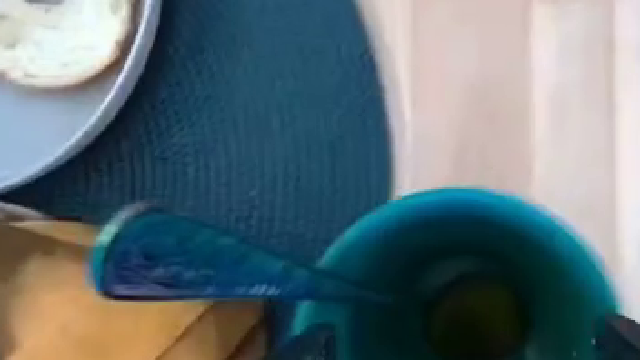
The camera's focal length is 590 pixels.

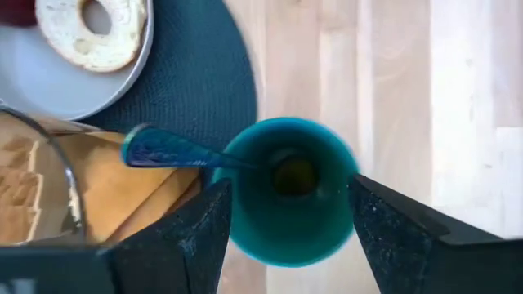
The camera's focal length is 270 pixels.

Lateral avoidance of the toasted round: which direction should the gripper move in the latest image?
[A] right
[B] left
A
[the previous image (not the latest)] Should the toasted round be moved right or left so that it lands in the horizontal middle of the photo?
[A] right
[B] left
A
